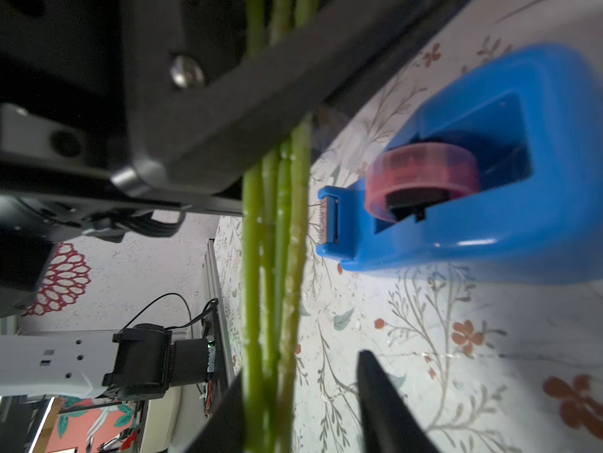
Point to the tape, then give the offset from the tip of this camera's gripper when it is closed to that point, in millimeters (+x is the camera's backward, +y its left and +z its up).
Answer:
(420,172), offset (20, -32, 64)

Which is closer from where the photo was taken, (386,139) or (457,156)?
(457,156)

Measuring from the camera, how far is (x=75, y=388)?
1.047 ft

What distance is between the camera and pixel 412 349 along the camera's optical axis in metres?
0.129

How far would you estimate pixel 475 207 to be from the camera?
66 millimetres

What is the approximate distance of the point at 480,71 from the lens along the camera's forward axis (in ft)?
0.228

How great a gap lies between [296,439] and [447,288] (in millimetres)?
177

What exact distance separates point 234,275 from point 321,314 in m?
0.261

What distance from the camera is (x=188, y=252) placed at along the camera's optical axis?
70.3 centimetres

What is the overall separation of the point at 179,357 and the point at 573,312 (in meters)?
0.456

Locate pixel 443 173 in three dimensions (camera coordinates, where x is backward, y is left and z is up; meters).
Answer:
(-0.074, -0.043, 0.015)

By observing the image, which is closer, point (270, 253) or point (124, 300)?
point (270, 253)

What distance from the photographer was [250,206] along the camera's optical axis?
0.063 m

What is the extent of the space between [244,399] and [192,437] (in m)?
0.628

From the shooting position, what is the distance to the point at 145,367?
1.230 ft

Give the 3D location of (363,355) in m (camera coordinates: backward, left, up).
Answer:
(-0.089, -0.022, -0.042)

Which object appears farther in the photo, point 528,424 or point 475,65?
point 475,65

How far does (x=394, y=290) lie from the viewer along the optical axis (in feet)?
0.473
